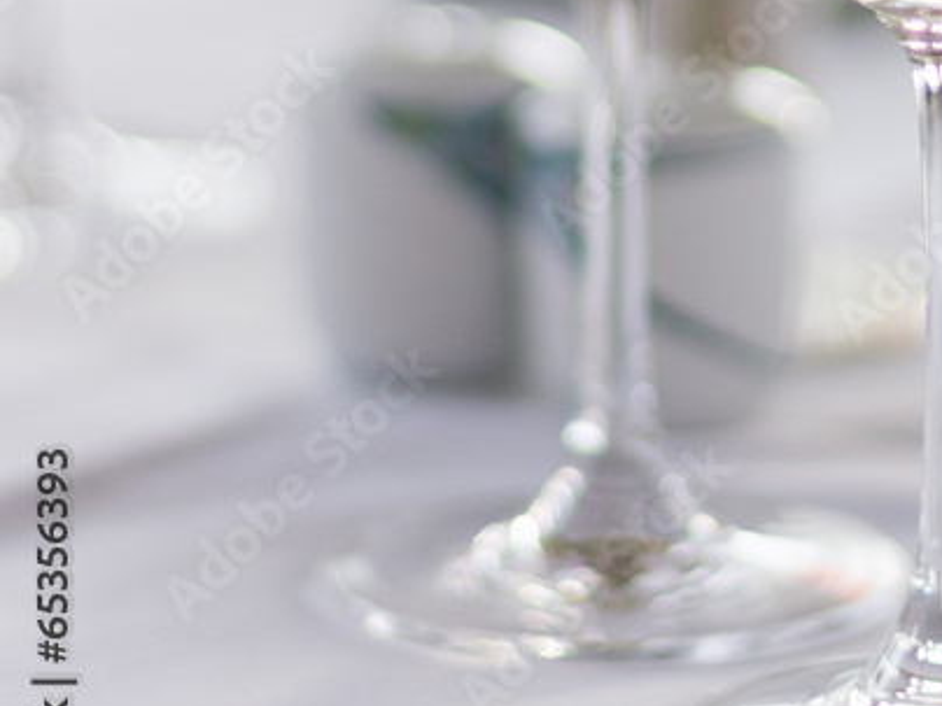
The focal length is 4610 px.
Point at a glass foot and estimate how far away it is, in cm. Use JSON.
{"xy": [612, 588], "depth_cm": 65.4}
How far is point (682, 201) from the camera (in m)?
0.710
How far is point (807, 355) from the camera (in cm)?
74.0
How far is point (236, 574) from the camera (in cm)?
64.9
